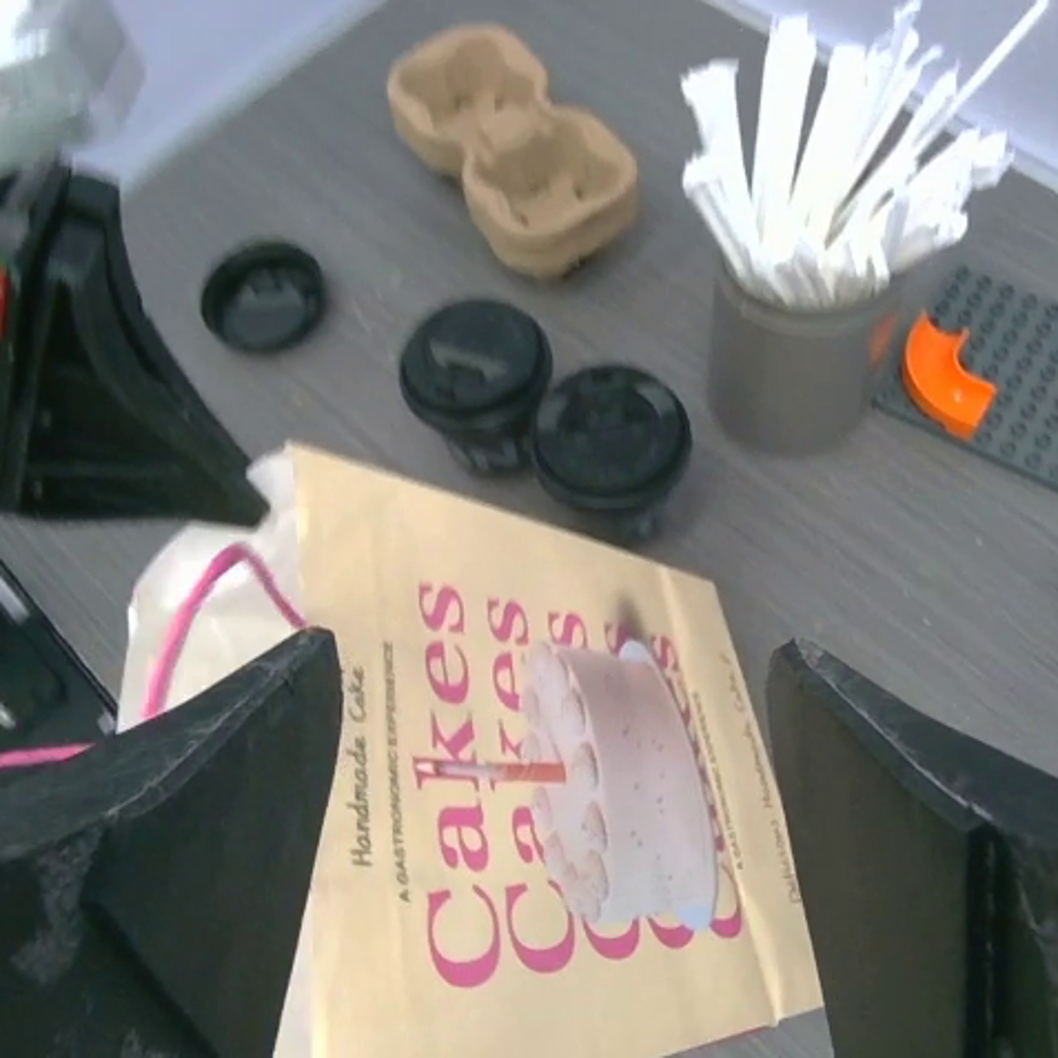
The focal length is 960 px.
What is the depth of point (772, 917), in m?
0.428
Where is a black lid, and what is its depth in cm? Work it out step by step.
Pixel: (267, 298)
Opposite edges: (201, 311), (323, 286)
Size in the image = √((323 − 201)² + (311 − 286)²) = 125 px
True size ≈ 9.1 cm
Distance from the camera = focal length × true size ÷ size in the image = 960 × 9.1 ÷ 125 = 69.9 cm
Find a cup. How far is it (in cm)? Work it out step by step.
Pixel: (795, 360)
Opposite edges: (710, 353), (875, 377)
Size in the image = √((875 − 710)² + (377 − 353)²) = 167 px
True size ≈ 9.6 cm
Distance from the camera = focal length × true size ÷ size in the image = 960 × 9.6 ÷ 167 = 55.2 cm
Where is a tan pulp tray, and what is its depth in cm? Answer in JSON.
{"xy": [540, 165], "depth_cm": 67.5}
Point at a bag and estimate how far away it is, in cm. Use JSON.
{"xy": [553, 914], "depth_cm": 33.1}
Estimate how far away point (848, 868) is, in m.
0.108
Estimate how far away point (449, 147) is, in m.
0.664
